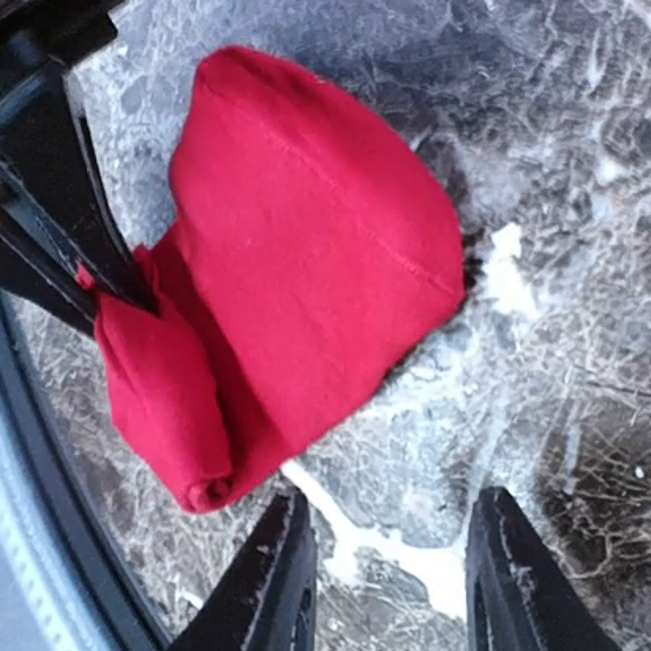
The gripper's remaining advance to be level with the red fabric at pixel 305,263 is 0.056 m.
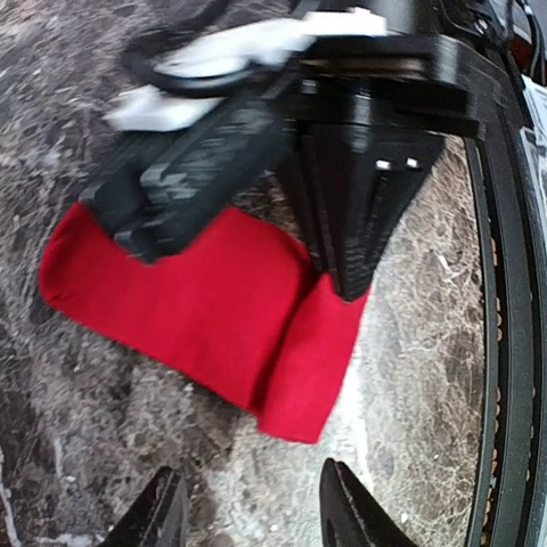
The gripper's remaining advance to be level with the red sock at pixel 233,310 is 0.084 m.
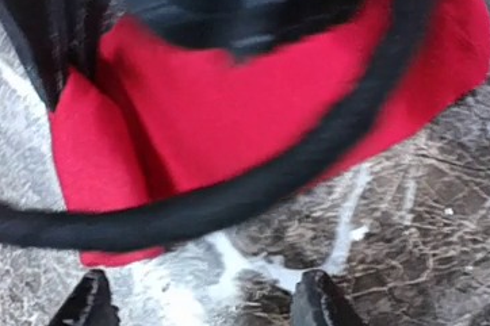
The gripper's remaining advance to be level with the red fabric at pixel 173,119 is 0.077 m.
